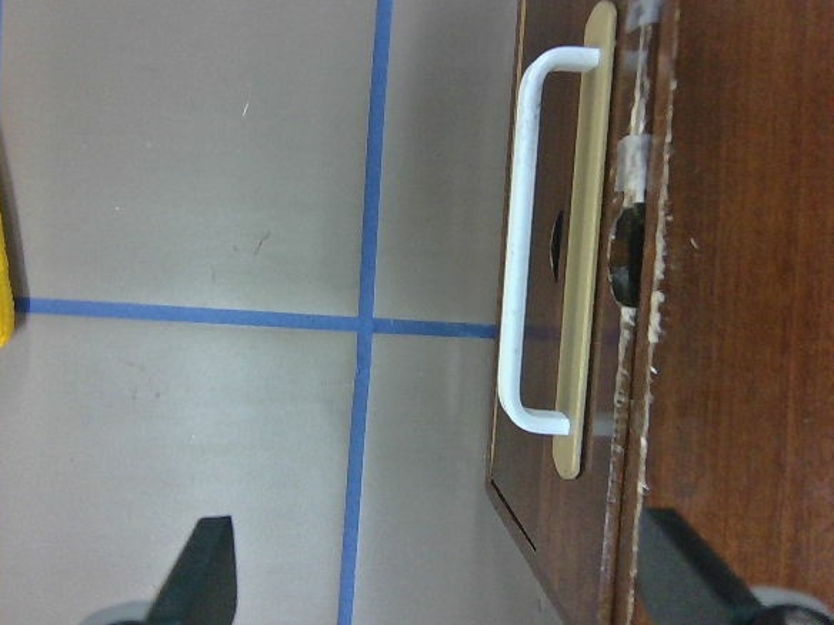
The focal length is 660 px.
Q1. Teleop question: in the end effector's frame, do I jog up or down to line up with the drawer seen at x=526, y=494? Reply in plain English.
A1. Move the gripper down.

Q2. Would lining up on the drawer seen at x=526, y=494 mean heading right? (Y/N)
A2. Y

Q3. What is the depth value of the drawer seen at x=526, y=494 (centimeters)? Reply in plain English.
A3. Depth: 36.3 cm.

